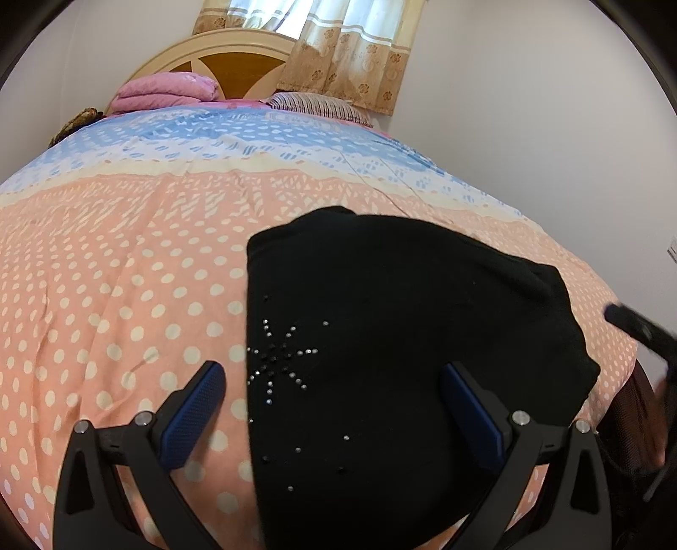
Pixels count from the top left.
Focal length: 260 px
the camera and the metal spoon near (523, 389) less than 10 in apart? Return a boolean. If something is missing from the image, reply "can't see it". can't see it
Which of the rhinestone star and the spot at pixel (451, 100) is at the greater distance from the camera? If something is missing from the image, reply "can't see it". The spot at pixel (451, 100)
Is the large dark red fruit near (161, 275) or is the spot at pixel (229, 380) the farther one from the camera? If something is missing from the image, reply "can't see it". can't see it
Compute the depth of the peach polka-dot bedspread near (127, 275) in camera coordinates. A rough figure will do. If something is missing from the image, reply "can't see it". 6 in
